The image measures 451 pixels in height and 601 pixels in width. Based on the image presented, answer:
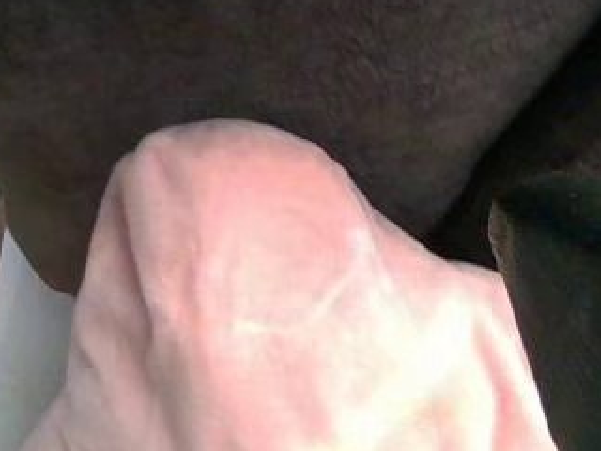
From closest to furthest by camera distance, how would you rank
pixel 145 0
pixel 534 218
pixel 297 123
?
pixel 534 218 < pixel 145 0 < pixel 297 123

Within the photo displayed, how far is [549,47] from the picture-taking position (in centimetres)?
22.5

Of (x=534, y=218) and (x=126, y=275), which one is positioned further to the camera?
(x=126, y=275)

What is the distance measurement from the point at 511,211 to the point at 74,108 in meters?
0.186

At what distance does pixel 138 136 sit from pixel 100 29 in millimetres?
50

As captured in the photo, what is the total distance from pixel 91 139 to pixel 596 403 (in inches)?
8.46

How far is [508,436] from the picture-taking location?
23.1cm

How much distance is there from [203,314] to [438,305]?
75 mm

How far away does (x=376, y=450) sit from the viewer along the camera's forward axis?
220 millimetres

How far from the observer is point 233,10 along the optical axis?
211 millimetres

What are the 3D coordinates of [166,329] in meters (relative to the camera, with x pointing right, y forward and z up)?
(-0.039, 0.219, -0.030)

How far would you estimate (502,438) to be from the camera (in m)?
0.231

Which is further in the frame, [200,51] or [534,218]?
[200,51]

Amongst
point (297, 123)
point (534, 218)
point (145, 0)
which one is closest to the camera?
point (534, 218)

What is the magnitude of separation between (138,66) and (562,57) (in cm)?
12.8

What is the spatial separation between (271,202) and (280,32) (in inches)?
1.95

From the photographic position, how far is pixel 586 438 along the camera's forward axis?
0.087 meters

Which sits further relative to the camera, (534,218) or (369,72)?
(369,72)

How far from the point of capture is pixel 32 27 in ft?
0.721

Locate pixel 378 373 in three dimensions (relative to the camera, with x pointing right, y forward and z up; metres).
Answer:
(0.021, 0.225, -0.041)

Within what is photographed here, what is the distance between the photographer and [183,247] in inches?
8.66

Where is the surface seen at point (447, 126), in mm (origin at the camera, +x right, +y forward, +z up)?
(47, 253, 33)

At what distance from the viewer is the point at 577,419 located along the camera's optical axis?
0.088 metres
